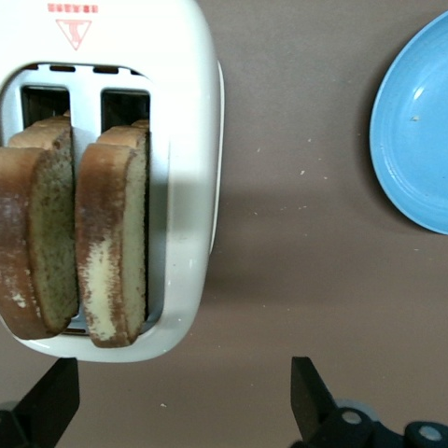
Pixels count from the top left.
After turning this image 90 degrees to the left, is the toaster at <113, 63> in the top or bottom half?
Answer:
bottom
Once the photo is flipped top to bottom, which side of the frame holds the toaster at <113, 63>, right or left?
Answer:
left
